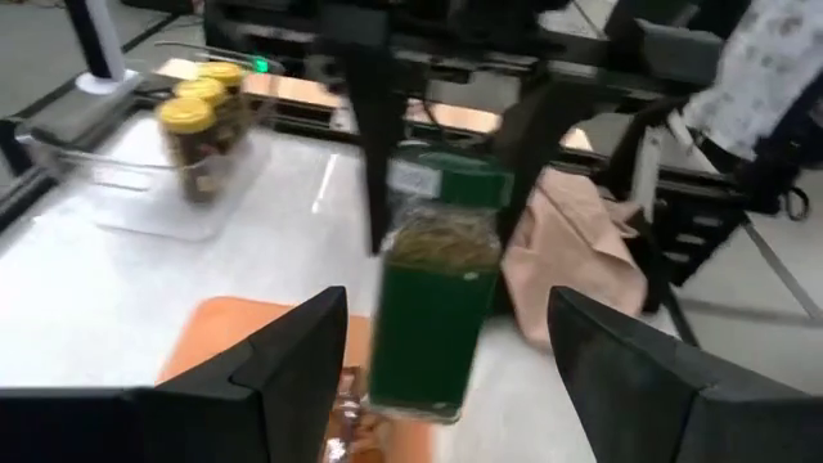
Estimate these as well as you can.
**Question:** Lateral shift needed to align the end effector with the green-lidded spice jar at (435,302)?
**Answer:** 0.3 centimetres to the left.

**Question:** What is the depth gap between the gripper fingertips and the green-lidded spice jar at (435,302), along the approach direction only?
**Answer:** ~2.8 centimetres.

